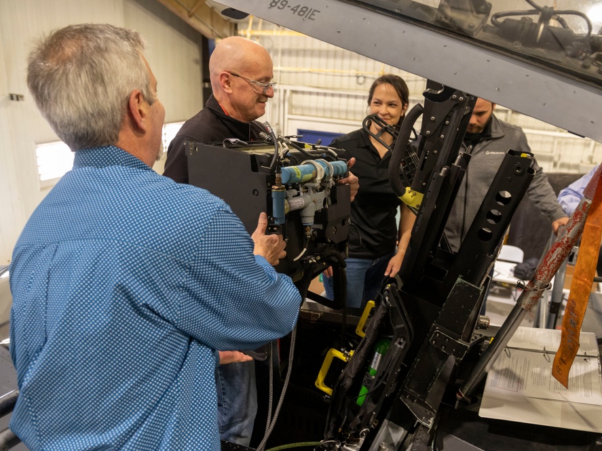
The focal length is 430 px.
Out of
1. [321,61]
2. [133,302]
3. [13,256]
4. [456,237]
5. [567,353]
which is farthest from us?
[321,61]

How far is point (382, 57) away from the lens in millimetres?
1150

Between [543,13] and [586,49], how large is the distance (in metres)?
0.13

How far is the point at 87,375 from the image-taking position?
2.95 ft

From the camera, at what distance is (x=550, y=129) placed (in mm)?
6653

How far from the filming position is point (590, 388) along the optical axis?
1.48 m

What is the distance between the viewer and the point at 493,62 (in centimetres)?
105

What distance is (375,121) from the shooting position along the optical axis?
6.58ft

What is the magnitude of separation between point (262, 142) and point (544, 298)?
8.58ft

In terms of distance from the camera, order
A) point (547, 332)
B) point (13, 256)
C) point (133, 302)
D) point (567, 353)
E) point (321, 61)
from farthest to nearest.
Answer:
point (321, 61) → point (547, 332) → point (567, 353) → point (13, 256) → point (133, 302)

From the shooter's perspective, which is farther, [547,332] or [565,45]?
[547,332]

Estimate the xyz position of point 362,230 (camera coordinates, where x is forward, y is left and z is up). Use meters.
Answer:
(2.82, -0.40, -0.03)

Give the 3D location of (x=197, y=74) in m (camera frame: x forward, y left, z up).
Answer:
(7.89, 1.88, 2.75)

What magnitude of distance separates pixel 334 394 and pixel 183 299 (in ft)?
3.48

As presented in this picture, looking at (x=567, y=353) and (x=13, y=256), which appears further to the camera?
(x=567, y=353)

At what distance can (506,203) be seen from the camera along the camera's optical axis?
4.41 ft

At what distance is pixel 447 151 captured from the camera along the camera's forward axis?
56.0 inches

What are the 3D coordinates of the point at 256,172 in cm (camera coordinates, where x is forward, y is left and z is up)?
(147, 15, 18)

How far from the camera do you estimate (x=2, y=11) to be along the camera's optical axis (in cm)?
411

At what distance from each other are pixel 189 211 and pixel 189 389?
0.42 m

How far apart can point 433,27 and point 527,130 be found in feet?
21.4

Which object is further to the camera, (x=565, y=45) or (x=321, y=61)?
(x=321, y=61)

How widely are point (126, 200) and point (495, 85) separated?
895 millimetres
